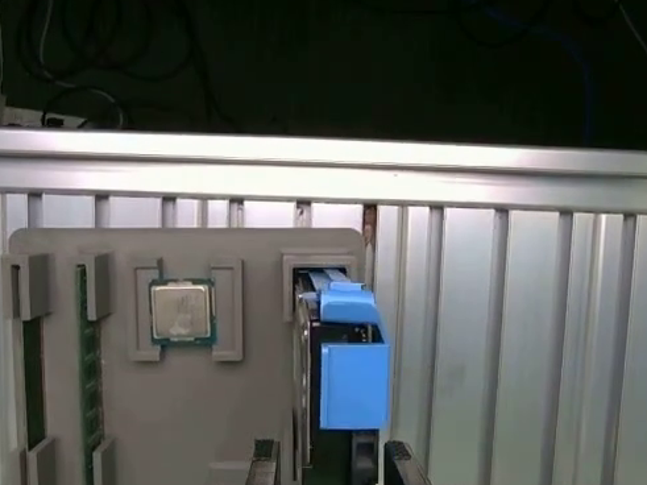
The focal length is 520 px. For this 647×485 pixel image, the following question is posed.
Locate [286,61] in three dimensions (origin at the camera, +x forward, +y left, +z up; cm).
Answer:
(112.4, 7.9, 38.8)

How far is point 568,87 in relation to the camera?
116.8 cm

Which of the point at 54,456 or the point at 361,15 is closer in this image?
the point at 54,456

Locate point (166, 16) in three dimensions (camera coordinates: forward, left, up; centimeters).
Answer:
(110.5, 33.2, 47.9)

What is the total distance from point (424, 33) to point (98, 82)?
70.9 cm

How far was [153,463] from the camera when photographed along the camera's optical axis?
30.5 cm

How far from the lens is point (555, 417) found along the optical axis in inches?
12.84

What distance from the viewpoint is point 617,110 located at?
117.7cm

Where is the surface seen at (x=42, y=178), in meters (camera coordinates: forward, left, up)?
(0.301, 0.165, 0.038)

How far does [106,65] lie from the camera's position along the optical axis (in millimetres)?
1102

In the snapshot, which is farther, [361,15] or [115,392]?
[361,15]

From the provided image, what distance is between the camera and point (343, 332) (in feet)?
0.52

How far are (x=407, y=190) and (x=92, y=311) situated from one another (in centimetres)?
19.1

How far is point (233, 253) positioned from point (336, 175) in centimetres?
7.6

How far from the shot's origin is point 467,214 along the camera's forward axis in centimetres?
31.6

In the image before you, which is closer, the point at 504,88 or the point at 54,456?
the point at 54,456

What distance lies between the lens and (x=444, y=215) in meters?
0.32

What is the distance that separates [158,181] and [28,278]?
0.291 feet

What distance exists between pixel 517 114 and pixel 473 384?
3.212 feet

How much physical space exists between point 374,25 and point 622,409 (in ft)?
3.25

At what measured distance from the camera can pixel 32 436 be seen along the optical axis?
28.9 cm
